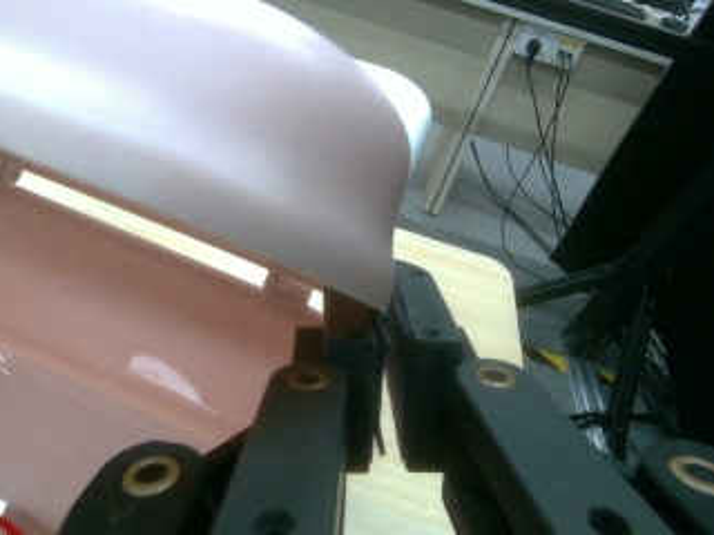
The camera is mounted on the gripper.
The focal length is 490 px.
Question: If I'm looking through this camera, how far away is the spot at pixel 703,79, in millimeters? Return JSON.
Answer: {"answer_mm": 1012}

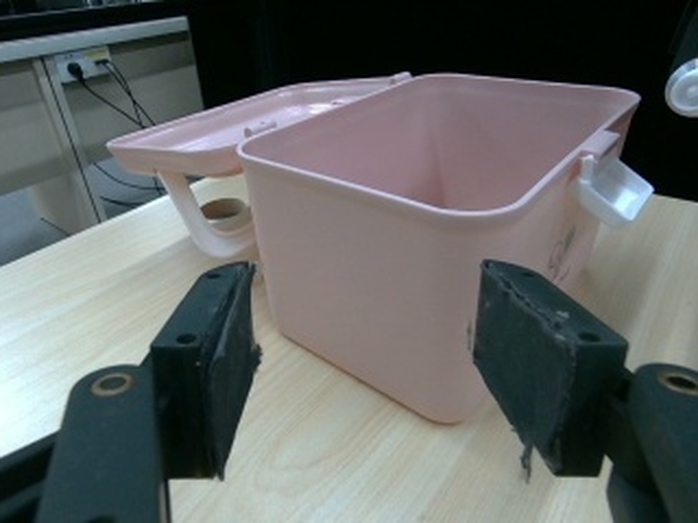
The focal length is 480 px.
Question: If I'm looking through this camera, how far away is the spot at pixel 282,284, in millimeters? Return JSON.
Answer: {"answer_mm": 280}

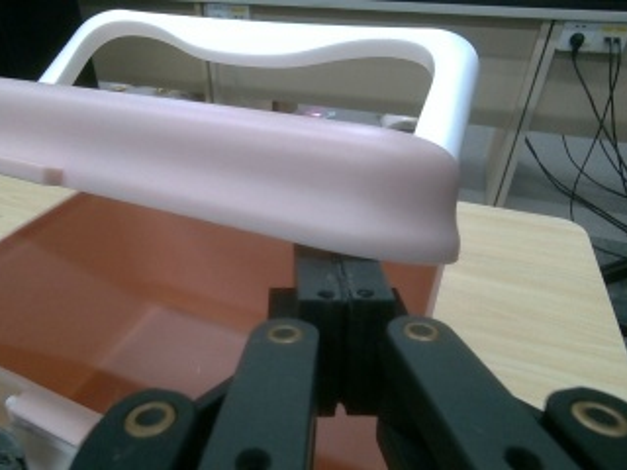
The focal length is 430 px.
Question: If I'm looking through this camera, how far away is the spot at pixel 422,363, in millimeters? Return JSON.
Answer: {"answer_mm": 63}

